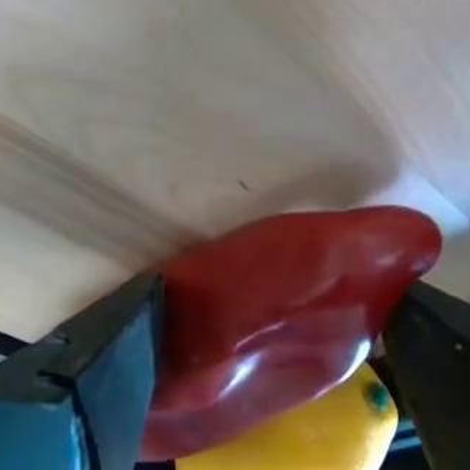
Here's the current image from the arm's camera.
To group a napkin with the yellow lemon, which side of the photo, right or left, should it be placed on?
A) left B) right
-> B
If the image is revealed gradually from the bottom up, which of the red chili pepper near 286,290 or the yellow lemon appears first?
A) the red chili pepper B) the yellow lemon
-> B
